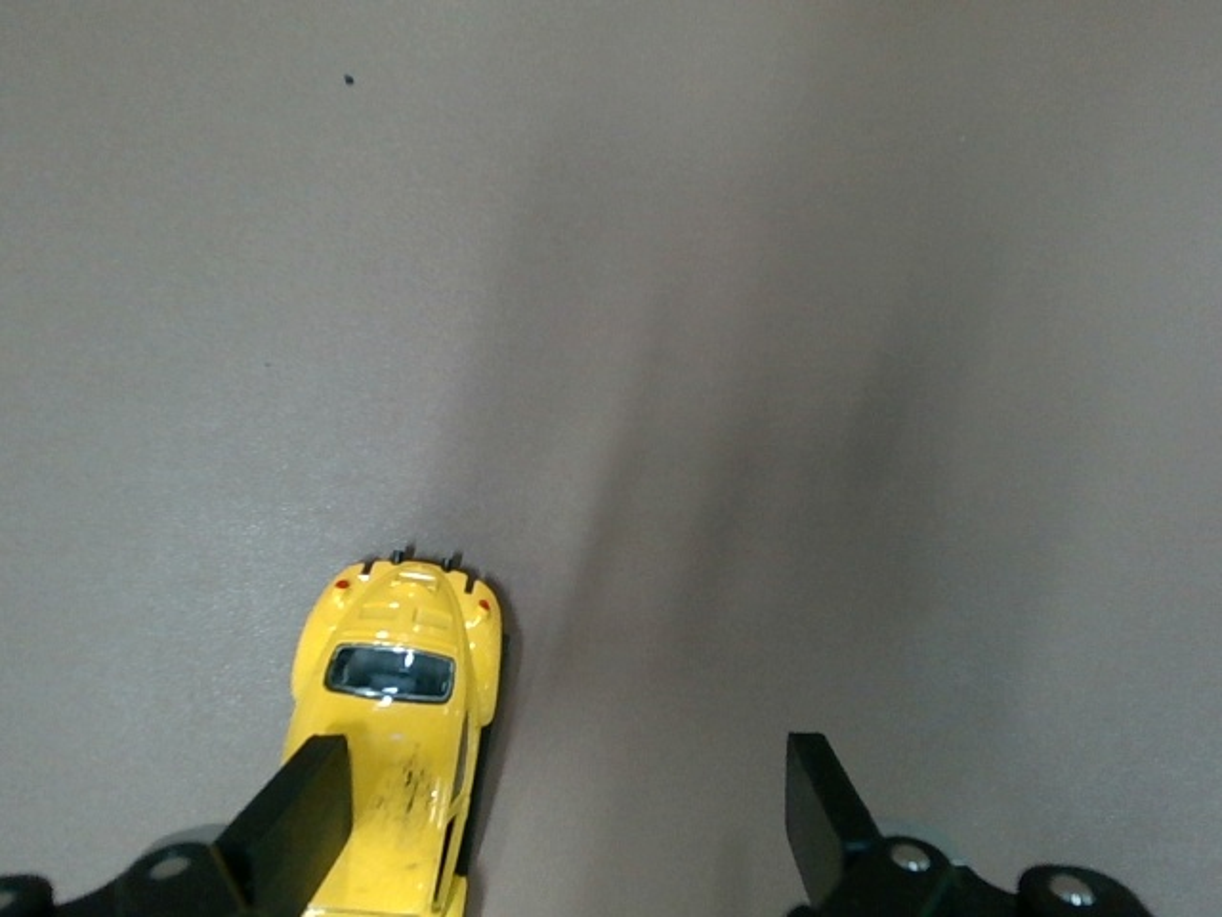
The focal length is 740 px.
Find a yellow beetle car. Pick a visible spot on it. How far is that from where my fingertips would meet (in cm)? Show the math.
Where the fingertips would meet: pixel (570, 746), depth ≈ 16.4 cm
Yellow beetle car: pixel (396, 667), depth ≈ 15.5 cm
Ahead = object depth − fingertip depth = 15.5 − 16.4 = -0.9 cm
Right of the fingertips ≈ -3.6 cm
Down from the fingertips ≈ -2.0 cm
Distance = √(ahead² + right² + down²) = √((-0.9)² + (-3.6)² + (-2.0)²) = 4.2 cm
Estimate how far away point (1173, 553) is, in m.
0.218
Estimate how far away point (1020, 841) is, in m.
0.210
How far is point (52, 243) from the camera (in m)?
0.178
